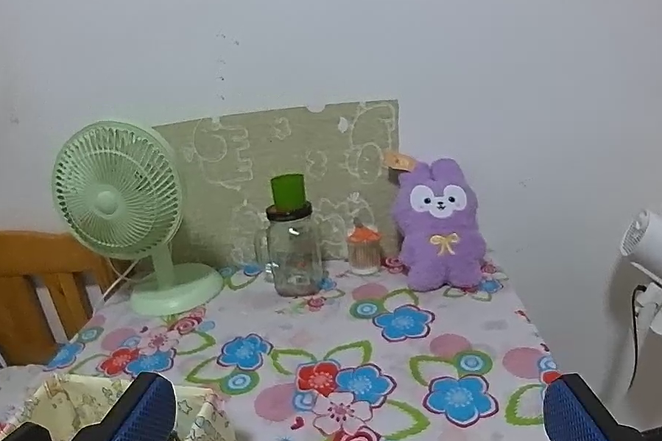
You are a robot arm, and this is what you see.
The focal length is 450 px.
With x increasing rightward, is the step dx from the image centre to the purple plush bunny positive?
Yes.
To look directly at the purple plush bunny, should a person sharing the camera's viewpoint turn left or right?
Right.
